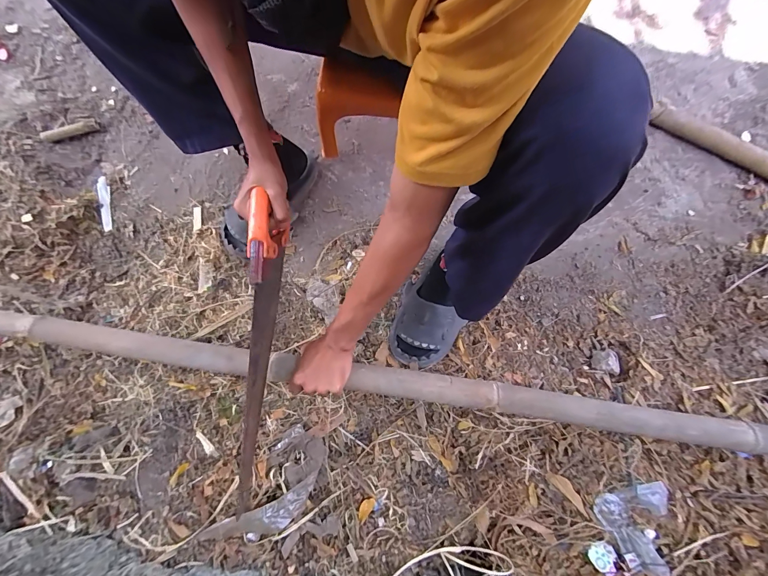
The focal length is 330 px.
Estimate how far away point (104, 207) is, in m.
0.83
